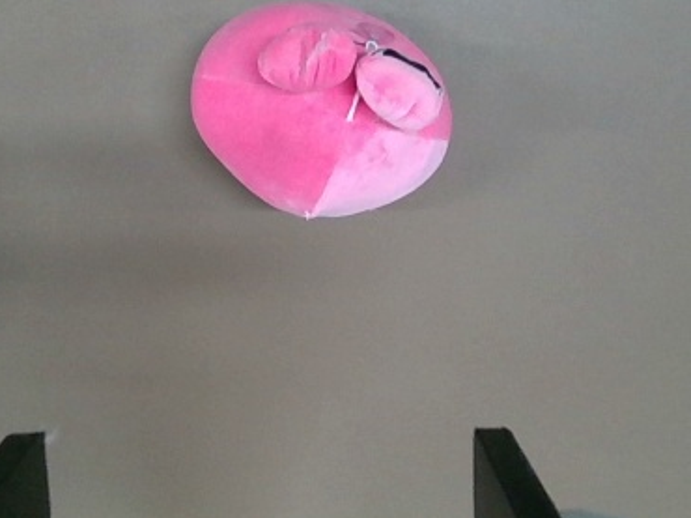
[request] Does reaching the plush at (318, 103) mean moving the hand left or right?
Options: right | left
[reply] right
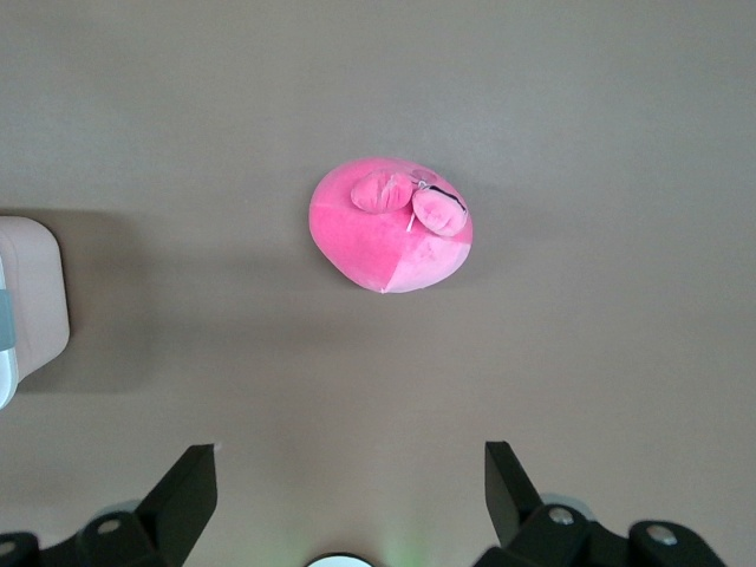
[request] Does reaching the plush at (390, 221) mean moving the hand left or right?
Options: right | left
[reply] right
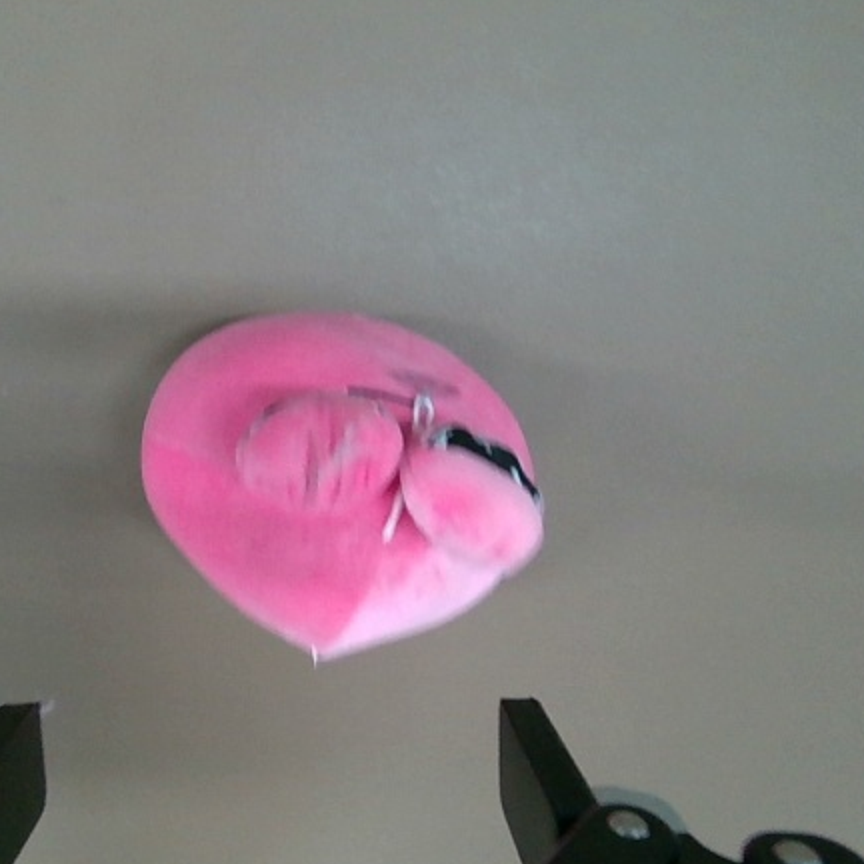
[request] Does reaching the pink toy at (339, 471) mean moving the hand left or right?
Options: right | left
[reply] right
